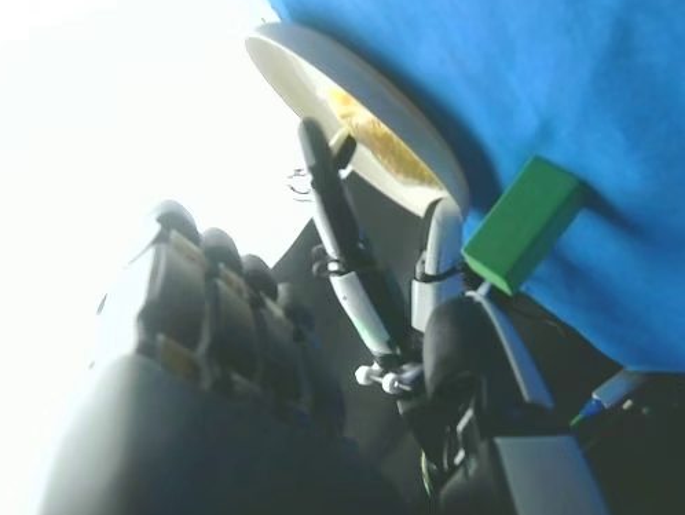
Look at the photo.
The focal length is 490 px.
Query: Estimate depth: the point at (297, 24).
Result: That's 30.8 centimetres.
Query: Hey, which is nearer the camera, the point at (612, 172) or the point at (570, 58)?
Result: The nearer one is the point at (570, 58).
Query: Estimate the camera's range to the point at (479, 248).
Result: 22.2 centimetres from the camera.
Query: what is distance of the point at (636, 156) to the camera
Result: I'd estimate 15.9 centimetres.
